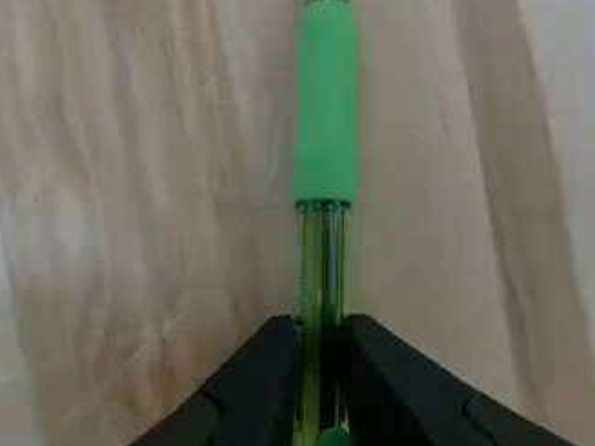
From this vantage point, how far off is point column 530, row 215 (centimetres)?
9.4 centimetres.
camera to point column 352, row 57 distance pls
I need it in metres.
Its depth is about 0.090 metres.
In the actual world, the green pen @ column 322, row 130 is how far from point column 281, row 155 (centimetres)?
I'd say 0.8 centimetres.
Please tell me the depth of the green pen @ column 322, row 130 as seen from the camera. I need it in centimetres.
I'd say 8.9 centimetres.
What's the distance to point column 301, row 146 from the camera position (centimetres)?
It's about 8.9 centimetres away.
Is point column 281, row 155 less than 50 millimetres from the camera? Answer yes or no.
No.
